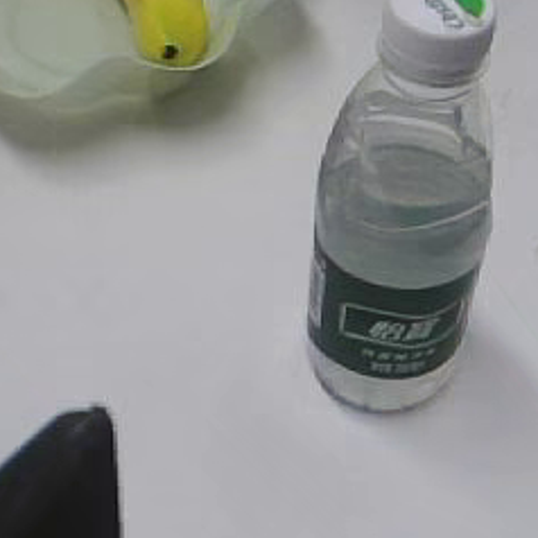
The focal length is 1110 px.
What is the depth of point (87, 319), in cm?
43.0
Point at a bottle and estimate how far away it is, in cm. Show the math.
Pixel: (403, 188)
Edges: (317, 184), (488, 197)
Span in pixels = √((488 − 317)² + (197 − 184)²) = 171 px
True span ≈ 5.4 cm
Distance = focal length × true span ÷ span in pixels = 1110 × 5.4 ÷ 171 = 35.1 cm
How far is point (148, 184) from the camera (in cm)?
48.1
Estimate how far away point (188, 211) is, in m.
0.47
